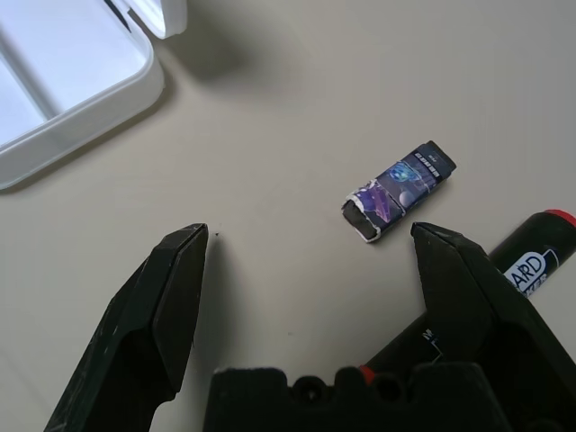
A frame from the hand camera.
- Let me know the depth of the surface at x=260, y=22.
a) 0.165 m
b) 0.340 m
- a
- In three-dimensional space, how far apart are the surface at x=408, y=20 and the surface at x=313, y=181?
a) 0.098 m
b) 0.209 m
c) 0.447 m
d) 0.956 m
- a
- Where along the depth axis is the surface at x=408, y=20, counting from the camera?
a) 0.169 m
b) 0.086 m
- a
